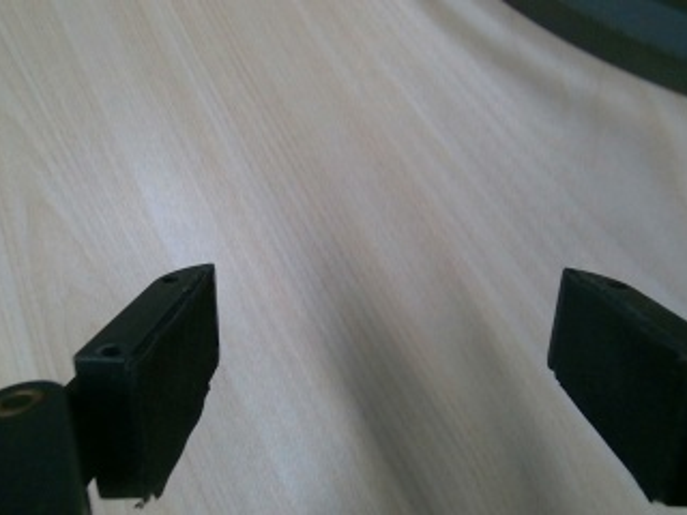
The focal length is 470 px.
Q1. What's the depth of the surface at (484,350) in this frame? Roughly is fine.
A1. The surface at (484,350) has a depth from the camera of 0.13 m.

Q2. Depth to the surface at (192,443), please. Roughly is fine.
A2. Seen from the camera, the surface at (192,443) lies at a depth of 0.14 m.

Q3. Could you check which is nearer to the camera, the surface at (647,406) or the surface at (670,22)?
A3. For the surface at (647,406) versus the surface at (670,22), closer to the camera is the surface at (647,406).

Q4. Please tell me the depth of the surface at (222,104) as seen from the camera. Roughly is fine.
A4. The z-distance from the camera to the surface at (222,104) is 0.16 m.

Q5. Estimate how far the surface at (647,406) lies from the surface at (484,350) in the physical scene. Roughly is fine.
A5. A straight line from the surface at (484,350) to the surface at (647,406) would be 0.07 m long.

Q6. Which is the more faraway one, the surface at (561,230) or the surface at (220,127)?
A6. Of the two, the surface at (561,230) and the surface at (220,127), the farther is the surface at (220,127).

